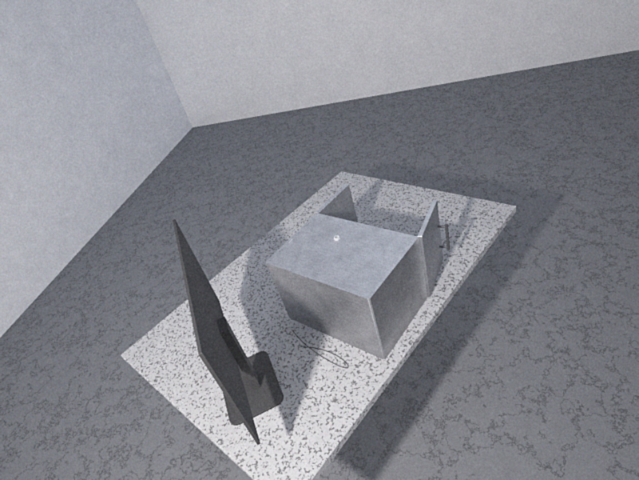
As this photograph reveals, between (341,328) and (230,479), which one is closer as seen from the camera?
(341,328)

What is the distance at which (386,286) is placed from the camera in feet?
3.996

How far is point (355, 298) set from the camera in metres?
1.197

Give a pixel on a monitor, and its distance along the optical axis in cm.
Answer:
(227,349), 119.5 cm

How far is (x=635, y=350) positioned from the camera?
5.838 ft

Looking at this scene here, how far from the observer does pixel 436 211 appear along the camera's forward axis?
1440 mm

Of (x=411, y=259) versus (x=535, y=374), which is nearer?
(x=411, y=259)

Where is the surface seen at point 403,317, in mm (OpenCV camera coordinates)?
(259, 237, 1353)

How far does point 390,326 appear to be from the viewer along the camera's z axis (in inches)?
50.92

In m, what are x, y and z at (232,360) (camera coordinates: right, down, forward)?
(-0.238, 0.330, 1.206)

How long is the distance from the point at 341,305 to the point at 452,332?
1.004 meters

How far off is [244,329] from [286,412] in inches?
15.35

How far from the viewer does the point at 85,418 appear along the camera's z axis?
7.228ft

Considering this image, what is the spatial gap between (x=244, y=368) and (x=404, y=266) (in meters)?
0.551

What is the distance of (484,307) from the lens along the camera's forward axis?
83.93 inches

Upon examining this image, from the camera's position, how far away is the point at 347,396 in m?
1.252

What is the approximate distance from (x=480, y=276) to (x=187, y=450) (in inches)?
64.52

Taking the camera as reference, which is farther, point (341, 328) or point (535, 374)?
point (535, 374)
